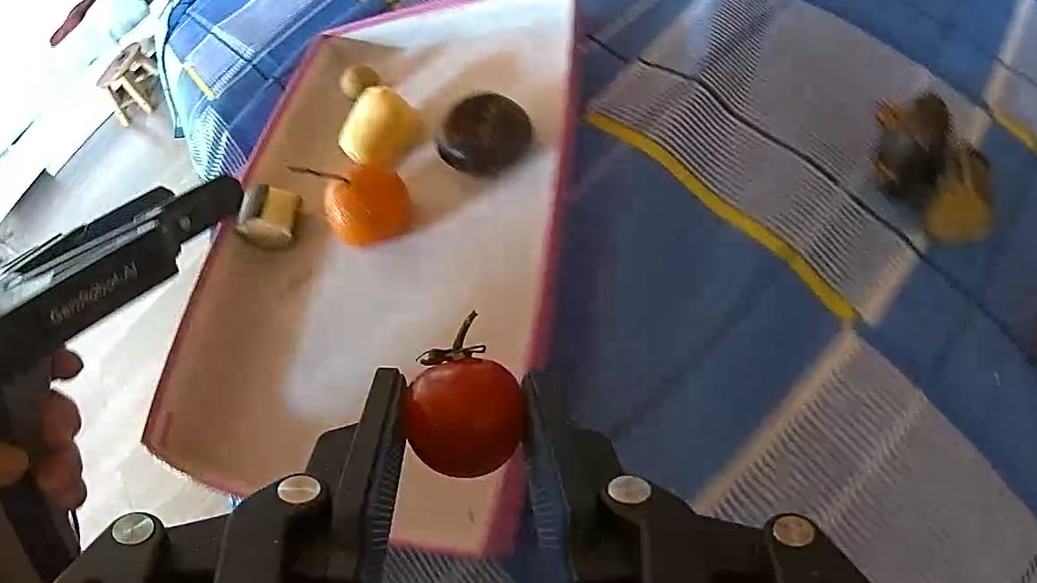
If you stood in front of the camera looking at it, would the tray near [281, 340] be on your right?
Yes

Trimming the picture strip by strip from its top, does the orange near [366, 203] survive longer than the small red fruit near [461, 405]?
No

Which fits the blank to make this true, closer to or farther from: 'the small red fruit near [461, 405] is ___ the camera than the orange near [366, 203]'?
Closer to

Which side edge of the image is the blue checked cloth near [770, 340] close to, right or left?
Right

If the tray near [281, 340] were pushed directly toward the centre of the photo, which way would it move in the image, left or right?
Right

